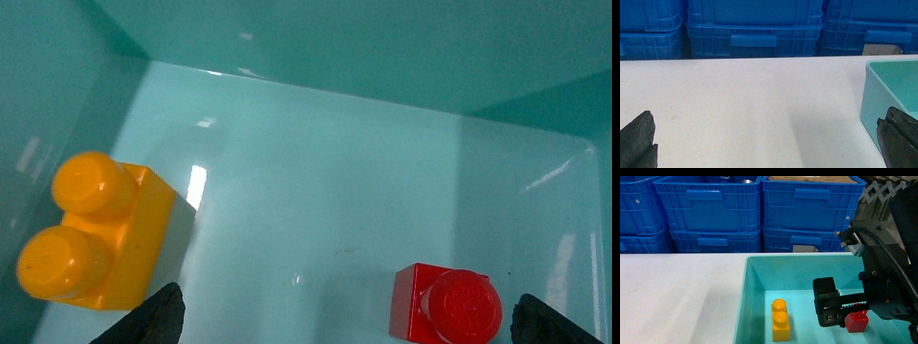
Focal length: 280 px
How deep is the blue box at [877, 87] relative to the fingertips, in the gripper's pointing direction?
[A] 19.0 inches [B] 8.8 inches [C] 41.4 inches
[B] 8.8 inches

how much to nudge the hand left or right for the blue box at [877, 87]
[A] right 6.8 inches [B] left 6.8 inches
[A] right 6.8 inches

